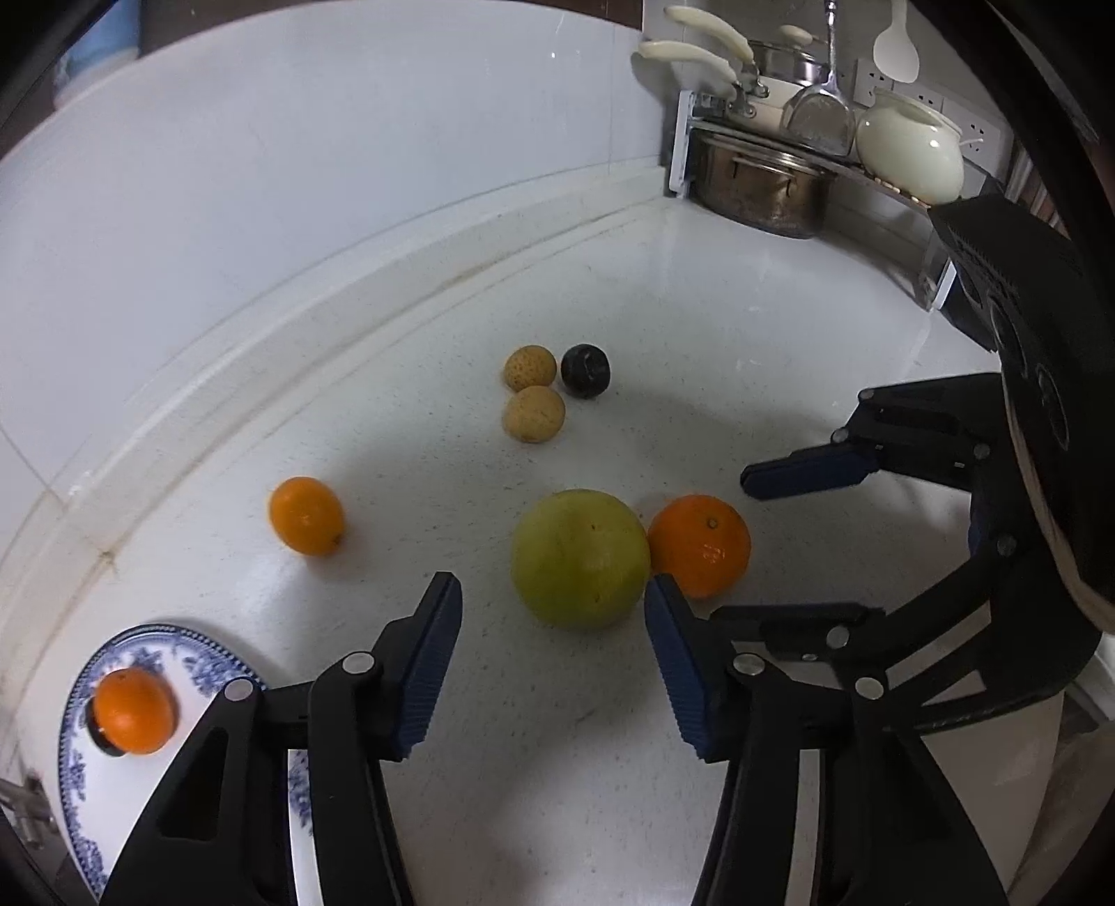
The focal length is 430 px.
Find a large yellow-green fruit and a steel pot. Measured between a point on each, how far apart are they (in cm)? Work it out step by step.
Large yellow-green fruit: pixel (578, 548), depth: about 12.7 cm
Steel pot: pixel (768, 190), depth: about 38.7 cm
Gap across the image: about 44.5 cm
Depth gap = 38.7 - 12.7 = 26.0 cm
Straight-line distance = sqrt(gap across the image^2 + depth gap^2) = sqrt(44.5^2 + 26.0^2) = 51.5 cm
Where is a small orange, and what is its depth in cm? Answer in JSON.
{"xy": [698, 539], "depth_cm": 13.9}
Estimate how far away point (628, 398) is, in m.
0.23
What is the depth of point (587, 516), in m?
0.13
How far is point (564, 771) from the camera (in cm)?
11.9
